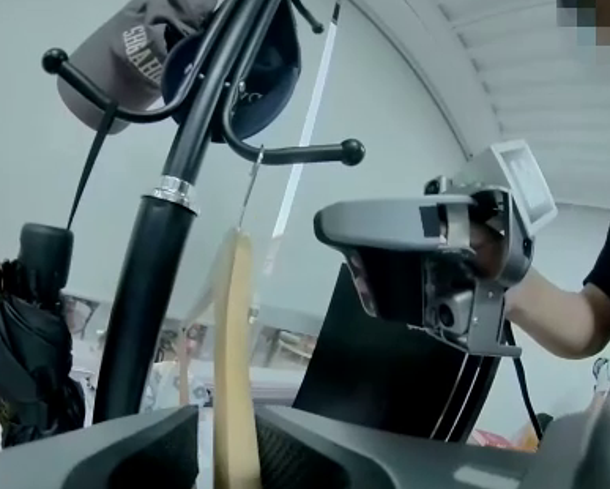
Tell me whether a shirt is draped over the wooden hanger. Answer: No, the hanger is bare.
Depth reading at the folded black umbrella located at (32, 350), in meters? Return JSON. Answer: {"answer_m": 0.080}
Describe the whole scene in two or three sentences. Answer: A black coat stand with curved, ball-tipped arms holds two caps, a dark folded umbrella and a wooden hanger, which is between the dark gripper jaws at the bottom of the view. On the right, a person's bare forearm reaches to a grey mechanical device with a camera-like part on it. Behind them are pale walls, a ribbed white ceiling and some blurry clutter low in the background.
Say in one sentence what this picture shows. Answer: A wooden hanger on a black coat stand is seen between the jaws of a gripper, with caps and an umbrella also on the stand and a person's arm at a grey hand-held device on the right.
